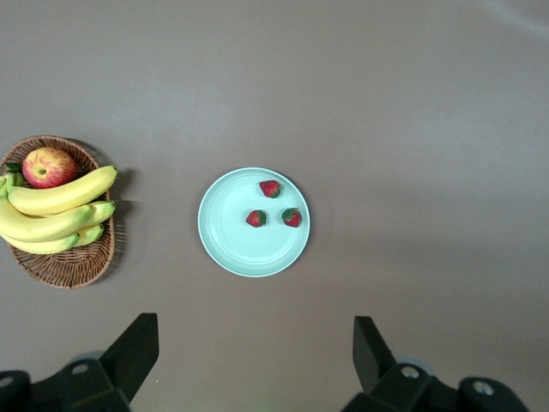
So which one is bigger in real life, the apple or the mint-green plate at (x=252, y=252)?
mint-green plate
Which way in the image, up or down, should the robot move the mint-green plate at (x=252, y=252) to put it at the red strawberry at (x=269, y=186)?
up
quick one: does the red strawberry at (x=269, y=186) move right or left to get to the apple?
left
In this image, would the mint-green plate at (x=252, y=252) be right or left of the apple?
right
